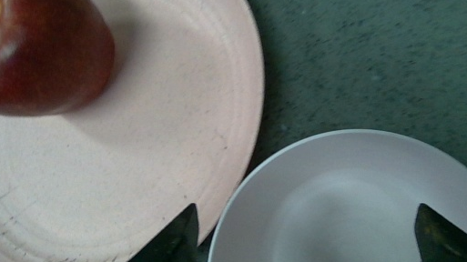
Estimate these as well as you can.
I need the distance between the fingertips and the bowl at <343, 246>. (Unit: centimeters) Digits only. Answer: 8.9
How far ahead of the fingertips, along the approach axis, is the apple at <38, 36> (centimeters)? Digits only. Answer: 8.4
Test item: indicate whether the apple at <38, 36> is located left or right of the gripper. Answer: left
